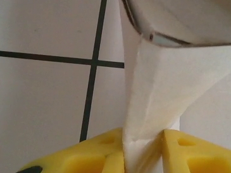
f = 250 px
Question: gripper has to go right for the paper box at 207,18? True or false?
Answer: true

